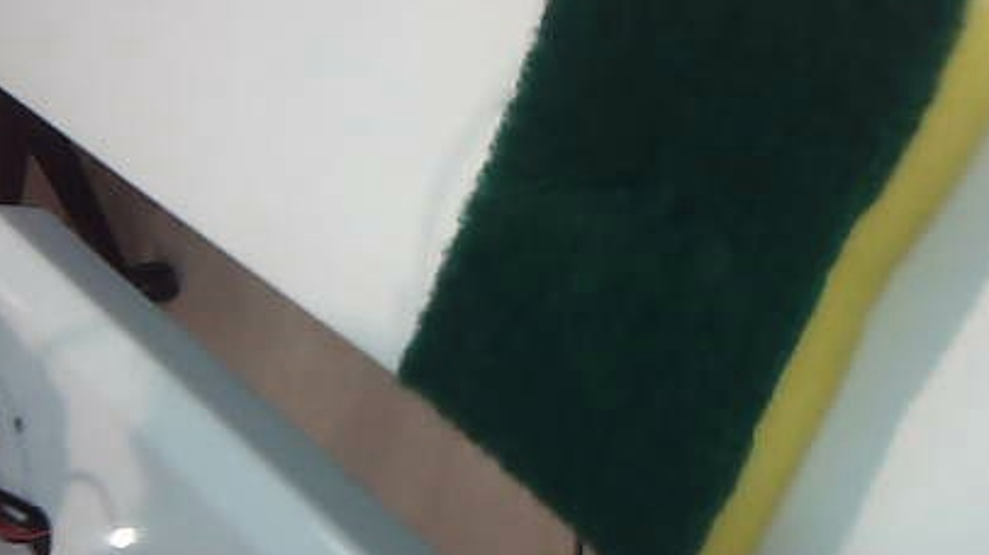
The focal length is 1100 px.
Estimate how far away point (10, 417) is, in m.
0.384
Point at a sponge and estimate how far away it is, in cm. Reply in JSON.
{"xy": [753, 98], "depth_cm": 16.0}
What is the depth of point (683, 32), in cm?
16.6
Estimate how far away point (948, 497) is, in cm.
17.6
